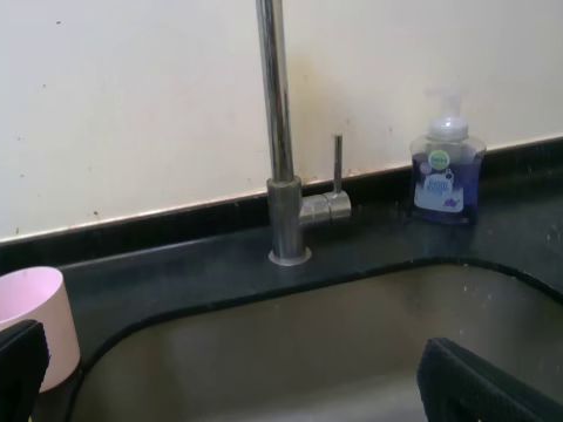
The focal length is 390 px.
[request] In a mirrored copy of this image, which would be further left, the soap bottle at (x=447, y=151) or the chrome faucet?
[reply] the soap bottle
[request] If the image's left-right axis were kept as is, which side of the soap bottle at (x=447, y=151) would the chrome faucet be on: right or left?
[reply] left
